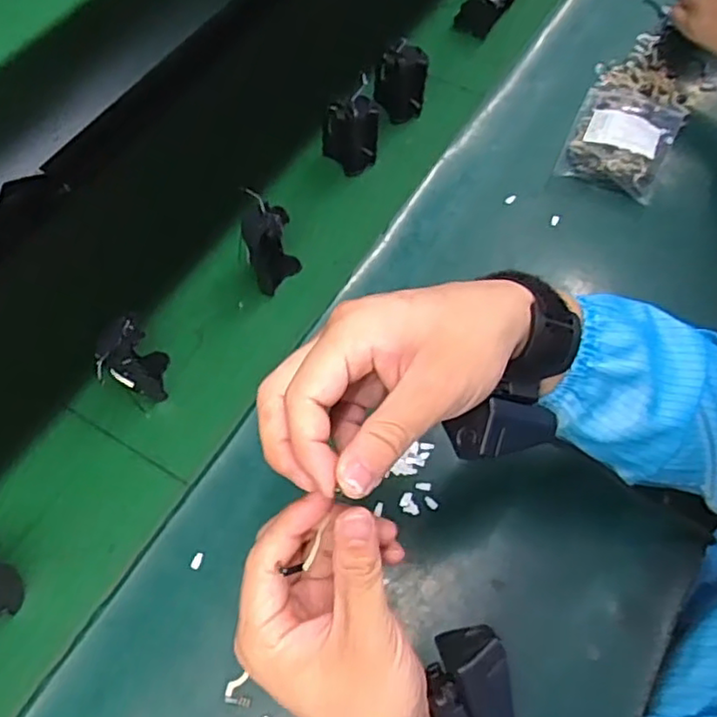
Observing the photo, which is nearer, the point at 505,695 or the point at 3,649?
the point at 505,695

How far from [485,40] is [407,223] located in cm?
29.0

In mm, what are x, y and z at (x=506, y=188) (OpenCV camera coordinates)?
(142, -163, 617)

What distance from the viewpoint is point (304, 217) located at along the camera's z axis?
0.621 meters

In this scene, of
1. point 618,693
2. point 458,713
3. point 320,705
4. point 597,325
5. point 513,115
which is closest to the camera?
point 320,705

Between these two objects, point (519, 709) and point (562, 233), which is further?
point (562, 233)

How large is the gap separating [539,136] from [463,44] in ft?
0.536

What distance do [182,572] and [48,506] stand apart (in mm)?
123

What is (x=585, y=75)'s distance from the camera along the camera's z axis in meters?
0.685

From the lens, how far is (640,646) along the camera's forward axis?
434mm

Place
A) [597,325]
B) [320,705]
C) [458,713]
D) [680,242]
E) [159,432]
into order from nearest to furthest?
[320,705] → [458,713] → [597,325] → [159,432] → [680,242]

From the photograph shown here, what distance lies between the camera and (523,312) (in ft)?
1.047

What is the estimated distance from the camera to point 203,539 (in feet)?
1.537

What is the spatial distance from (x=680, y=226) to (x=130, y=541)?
0.539 metres

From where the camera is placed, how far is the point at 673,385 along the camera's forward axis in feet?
1.230

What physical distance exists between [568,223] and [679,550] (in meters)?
0.299

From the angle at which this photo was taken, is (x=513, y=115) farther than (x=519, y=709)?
Yes

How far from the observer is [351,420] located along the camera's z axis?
0.346 m

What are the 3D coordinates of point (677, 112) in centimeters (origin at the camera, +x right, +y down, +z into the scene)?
(31.9, -24.6, 64.5)

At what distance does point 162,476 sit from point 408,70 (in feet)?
1.427

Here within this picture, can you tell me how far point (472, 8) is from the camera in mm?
704

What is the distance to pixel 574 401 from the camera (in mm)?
363

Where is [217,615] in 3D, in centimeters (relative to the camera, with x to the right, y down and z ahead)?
(-9.6, 17.5, 44.0)
